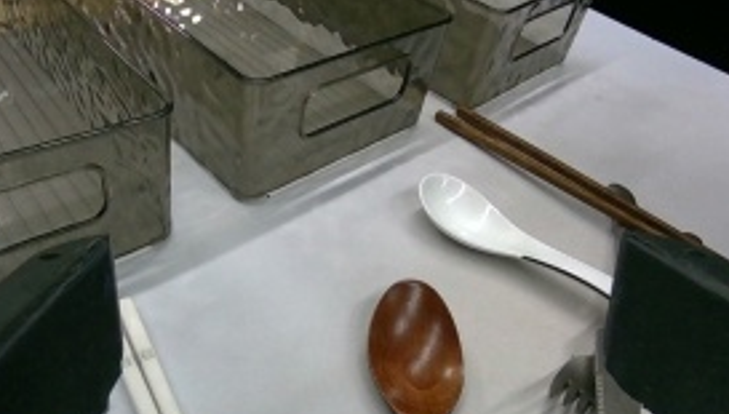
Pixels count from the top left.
Along the camera's viewing axis, the wooden spoon near [415, 351] is 24 centimeters out.
The range from the camera to the white ceramic spoon near [473, 220] is 32 centimeters.
The camera is separated from the metal fork near [570, 383] by 26 centimeters.
